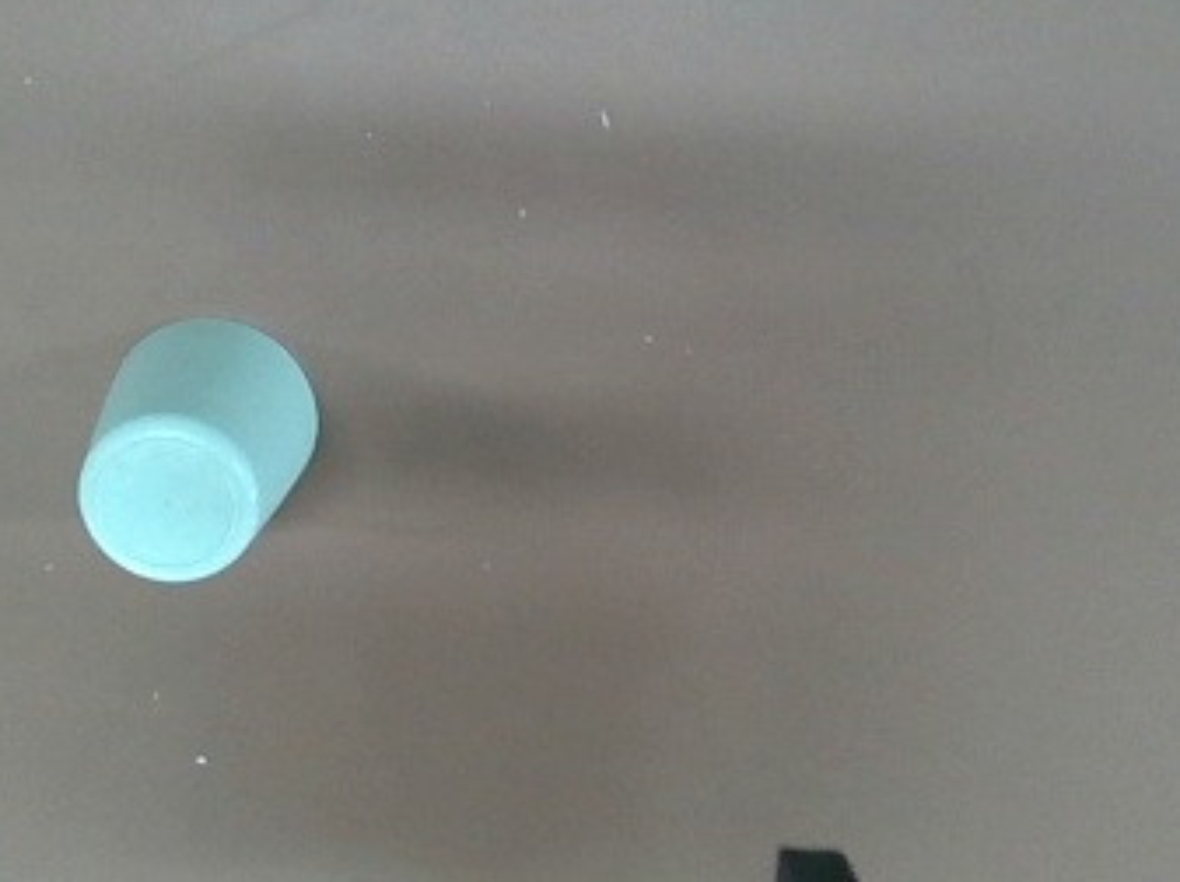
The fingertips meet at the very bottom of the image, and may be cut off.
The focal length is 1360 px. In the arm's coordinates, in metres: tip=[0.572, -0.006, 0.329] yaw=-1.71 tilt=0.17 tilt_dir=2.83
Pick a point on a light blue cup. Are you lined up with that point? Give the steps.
Light blue cup: pixel (208, 425)
Going straight down, the gripper lands at: (464, 290)
Offset right in the image ≈ -0.077 m
Offset up in the image ≈ -0.025 m
Image right, in the arm's axes = (cos(yaw), sin(yaw)) = (cos(-1.71), sin(-1.71)) = (-0.139, -0.990)
Image up, in the arm's axes = (-sin(yaw), cos(yaw)) = (0.990, -0.139)
Move = offset right · image right + offset up · image up = -0.077 · (-0.139, -0.990) + (-0.025) · (0.990, -0.139) = (-0.014, 0.080) m
New position = tip + move = (0.572, -0.006) + (-0.014, 0.080) = (0.558, 0.074) m
Distance to move = √((-0.014)² + 0.080²) = 0.081 m
Lined up (within 0.02 m)? 0.081 ≥ 0.02, so no
